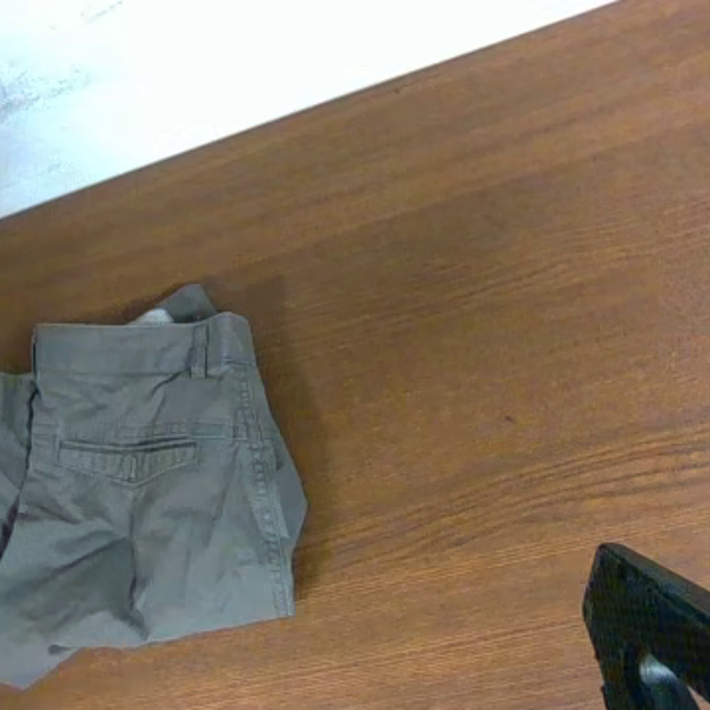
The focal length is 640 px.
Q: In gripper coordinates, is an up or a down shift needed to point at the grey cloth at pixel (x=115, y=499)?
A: down
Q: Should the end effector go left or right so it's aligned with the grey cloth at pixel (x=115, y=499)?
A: left
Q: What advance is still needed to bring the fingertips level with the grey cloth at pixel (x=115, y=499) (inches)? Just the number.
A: 12.4
